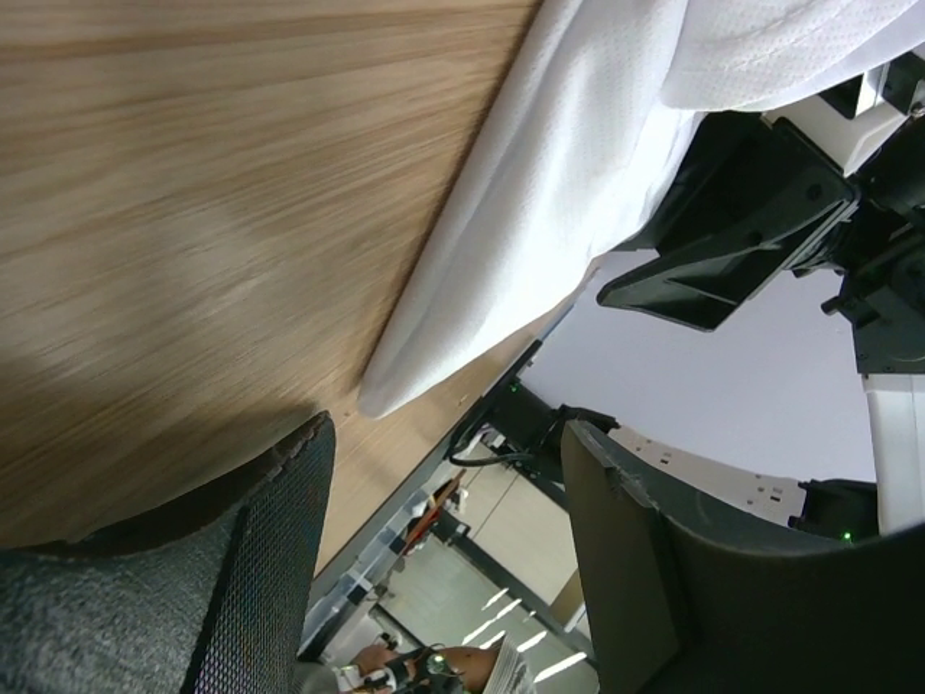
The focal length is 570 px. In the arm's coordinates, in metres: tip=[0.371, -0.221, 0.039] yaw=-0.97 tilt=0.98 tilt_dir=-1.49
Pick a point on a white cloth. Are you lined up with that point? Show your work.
White cloth: at (586, 136)
Spot straight below the gripper: (404, 383)
Offset right in the picture ≈ 0.058 m
Offset up in the picture ≈ 0.048 m
Picture right, in the arm's axes = (cos(yaw), sin(yaw)) = (cos(-0.97), sin(-0.97)) = (0.565, -0.825)
Picture up, in the arm's axes = (-sin(yaw), cos(yaw)) = (0.825, 0.565)
Move = offset right × picture right + offset up × picture up = 0.058 × (0.565, -0.825) + 0.048 × (0.825, 0.565) = (0.072, -0.021) m
Goal = tip + move = (0.371, -0.221) + (0.072, -0.021) = (0.443, -0.242) m
Distance to move = √(0.072² + (-0.021)²) = 0.075 m
Lined up (within 0.02 m)? 0.075 ≥ 0.02, so no
